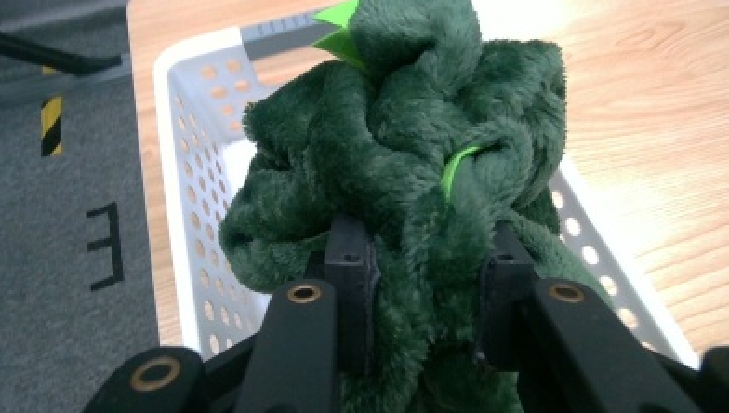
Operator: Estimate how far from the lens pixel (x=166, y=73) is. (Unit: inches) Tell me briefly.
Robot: The depth is 8.0 inches.
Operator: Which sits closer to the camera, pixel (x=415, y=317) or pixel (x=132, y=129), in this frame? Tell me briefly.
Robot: pixel (x=415, y=317)
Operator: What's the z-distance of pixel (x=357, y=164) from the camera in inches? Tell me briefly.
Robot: I'd estimate 3.2 inches.
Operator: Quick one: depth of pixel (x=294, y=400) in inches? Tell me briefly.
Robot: Its depth is about 2.0 inches.
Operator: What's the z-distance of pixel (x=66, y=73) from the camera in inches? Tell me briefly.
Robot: About 41.5 inches.
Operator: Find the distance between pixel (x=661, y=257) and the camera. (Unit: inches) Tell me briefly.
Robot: The depth is 9.2 inches.
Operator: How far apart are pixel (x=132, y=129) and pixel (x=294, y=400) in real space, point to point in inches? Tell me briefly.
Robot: Around 45.4 inches, point to point.
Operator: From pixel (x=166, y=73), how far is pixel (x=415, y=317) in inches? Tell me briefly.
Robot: They're about 7.5 inches apart.
